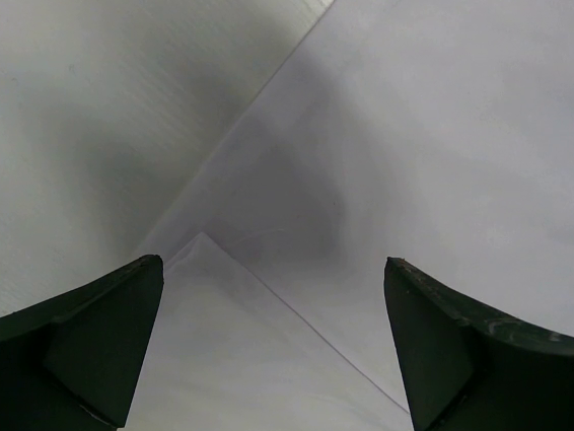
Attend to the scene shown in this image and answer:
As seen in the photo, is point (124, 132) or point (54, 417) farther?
point (124, 132)

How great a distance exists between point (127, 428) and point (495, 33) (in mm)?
305

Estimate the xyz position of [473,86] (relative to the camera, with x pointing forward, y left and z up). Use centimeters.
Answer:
(16.1, -7.6, 5.2)

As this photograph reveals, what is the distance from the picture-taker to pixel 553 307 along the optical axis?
208 mm

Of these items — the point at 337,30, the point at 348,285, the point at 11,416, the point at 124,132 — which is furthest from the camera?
the point at 348,285

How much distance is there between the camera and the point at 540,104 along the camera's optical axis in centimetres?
16.4

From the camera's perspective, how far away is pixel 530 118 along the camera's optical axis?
166mm

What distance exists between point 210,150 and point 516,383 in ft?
0.477

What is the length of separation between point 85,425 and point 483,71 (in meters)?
0.179

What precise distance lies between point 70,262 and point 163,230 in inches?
2.20

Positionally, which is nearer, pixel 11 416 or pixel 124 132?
pixel 11 416

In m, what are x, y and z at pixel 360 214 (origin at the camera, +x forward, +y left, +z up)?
(0.188, -0.035, 0.000)

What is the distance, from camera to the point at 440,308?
0.093 meters

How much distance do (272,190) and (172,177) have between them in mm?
46

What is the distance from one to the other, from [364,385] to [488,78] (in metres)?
0.180

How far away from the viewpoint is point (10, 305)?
0.220 m

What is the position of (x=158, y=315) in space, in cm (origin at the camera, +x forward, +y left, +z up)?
(21.9, 7.1, -5.6)

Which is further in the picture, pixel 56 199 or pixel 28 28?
pixel 56 199

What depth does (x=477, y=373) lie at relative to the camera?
76 mm

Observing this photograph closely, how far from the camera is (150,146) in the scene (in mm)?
177

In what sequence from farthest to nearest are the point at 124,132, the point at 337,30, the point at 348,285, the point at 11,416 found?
1. the point at 348,285
2. the point at 124,132
3. the point at 337,30
4. the point at 11,416

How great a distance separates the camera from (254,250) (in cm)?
19.9

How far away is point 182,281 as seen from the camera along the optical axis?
8.22 inches
